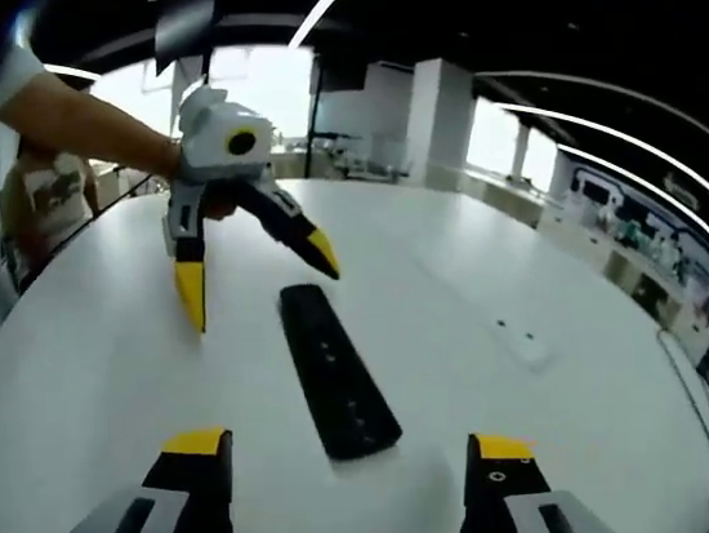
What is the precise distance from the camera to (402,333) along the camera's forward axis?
217 millimetres

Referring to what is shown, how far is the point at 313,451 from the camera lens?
0.393 ft

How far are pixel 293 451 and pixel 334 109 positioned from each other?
150.93 inches

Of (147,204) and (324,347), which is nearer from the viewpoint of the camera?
(324,347)

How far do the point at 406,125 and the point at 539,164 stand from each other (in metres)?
2.808

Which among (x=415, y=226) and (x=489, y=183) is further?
(x=489, y=183)

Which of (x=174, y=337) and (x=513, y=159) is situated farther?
(x=513, y=159)

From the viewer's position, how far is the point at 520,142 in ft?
13.265

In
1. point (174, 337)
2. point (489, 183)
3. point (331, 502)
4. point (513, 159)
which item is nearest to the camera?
point (331, 502)

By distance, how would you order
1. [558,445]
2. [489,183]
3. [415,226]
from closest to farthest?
[558,445] → [415,226] → [489,183]

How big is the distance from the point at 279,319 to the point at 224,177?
13.7 cm

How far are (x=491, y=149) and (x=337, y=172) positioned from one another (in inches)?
128.60

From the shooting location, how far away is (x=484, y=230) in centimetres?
55.7

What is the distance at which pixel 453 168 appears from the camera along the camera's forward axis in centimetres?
332.3

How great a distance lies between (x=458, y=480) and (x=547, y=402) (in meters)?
0.112

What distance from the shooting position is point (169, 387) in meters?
0.135

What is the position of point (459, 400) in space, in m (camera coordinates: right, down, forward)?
(0.073, 0.090, 0.161)

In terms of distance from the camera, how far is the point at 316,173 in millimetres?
2172

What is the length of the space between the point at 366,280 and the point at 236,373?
6.54 inches

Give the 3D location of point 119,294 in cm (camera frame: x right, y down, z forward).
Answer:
(-24.7, 2.0, 20.6)

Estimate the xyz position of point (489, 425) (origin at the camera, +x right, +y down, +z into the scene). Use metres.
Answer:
(0.091, 0.102, 0.143)

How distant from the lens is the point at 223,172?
209 mm

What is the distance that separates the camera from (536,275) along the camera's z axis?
0.385 meters
